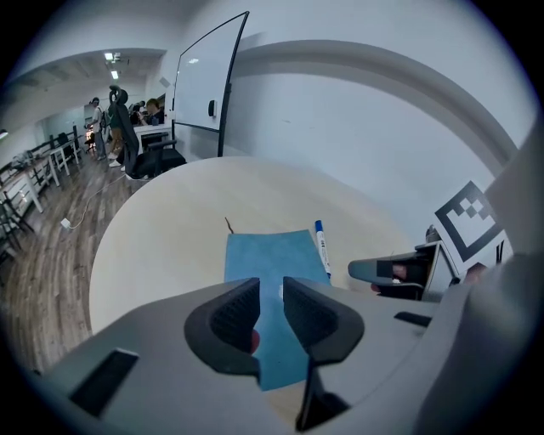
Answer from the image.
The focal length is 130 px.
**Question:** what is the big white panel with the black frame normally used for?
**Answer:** it's for writing and drawing on with dry-erase markers.

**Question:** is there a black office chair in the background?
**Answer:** yes, there is

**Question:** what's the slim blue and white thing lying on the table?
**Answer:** marker

**Question:** Work out how much farther the spot at (297, 150) lies from the camera than the notebook at (272, 255) does.
**Answer:** roughly 25.1 in

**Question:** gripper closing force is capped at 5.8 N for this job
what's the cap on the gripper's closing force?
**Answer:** the closing force is capped at 5.8 N.

**Question:** what depth is the spot at (253, 257) at
**Answer:** roughly 7.7 in

